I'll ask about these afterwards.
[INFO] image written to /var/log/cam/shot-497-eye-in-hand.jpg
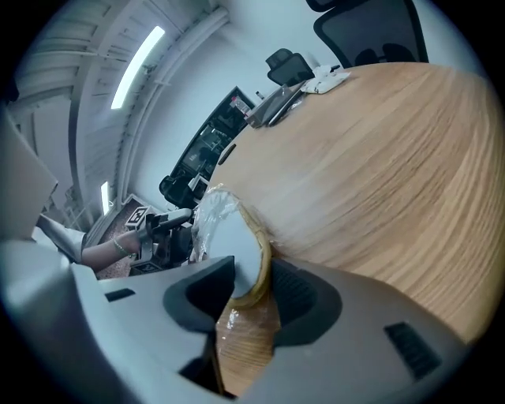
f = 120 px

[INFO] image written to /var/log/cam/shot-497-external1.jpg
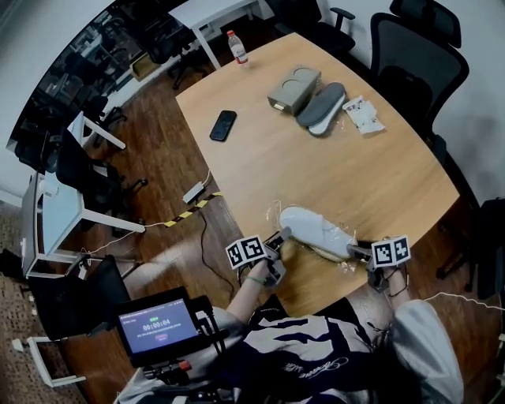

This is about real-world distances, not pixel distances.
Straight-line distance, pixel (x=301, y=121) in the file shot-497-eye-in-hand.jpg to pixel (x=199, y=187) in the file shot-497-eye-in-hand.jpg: 2.21 metres.
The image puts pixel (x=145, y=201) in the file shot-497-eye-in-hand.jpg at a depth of 3.61 metres.
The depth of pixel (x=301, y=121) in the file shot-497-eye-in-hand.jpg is 0.24 metres.
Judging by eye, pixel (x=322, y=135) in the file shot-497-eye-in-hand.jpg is 0.16 metres from the camera.
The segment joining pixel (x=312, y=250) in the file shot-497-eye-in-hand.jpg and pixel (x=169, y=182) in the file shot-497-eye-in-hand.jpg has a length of 1.83 metres.
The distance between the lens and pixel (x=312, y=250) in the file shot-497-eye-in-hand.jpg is 0.09 metres.
